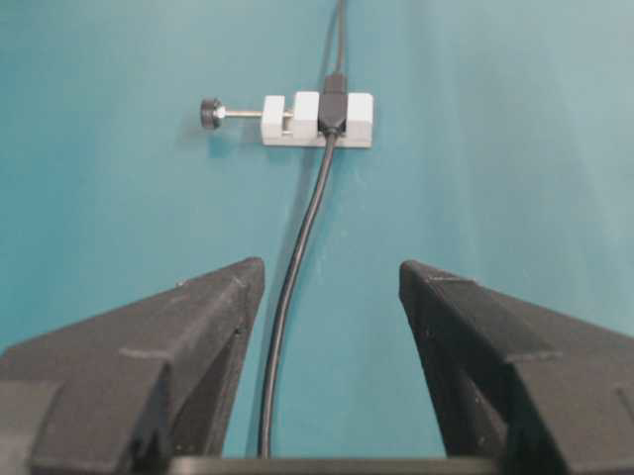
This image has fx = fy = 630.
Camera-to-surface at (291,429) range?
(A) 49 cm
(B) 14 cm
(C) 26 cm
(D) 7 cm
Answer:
(C)
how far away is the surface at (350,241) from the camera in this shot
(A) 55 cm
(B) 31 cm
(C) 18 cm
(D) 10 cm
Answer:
(B)
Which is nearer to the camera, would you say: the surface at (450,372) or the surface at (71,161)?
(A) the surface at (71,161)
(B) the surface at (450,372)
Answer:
(B)
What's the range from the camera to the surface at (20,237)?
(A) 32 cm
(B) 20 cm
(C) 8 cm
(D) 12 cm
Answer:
(A)
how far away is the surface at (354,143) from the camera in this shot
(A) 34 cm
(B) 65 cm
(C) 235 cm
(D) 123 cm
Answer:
(A)
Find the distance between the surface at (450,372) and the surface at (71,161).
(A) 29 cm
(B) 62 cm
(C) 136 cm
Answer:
(A)
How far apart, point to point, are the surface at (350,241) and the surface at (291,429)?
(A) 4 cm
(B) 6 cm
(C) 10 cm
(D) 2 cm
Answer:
(C)
